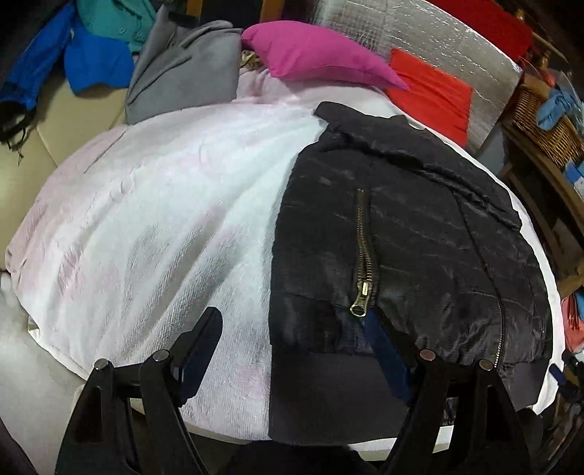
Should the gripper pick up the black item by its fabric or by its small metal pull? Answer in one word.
Fabric
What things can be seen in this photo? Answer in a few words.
Jacket, cushions, grey cloth, blue clothing, wicker basket, gripper
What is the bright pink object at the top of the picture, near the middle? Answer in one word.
Cushion
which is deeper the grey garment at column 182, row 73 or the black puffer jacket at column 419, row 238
grey garment
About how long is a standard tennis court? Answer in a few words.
About 24 metres (78 feet)
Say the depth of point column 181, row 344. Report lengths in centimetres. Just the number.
7.6
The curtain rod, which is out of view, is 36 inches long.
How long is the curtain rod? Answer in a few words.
36 inches
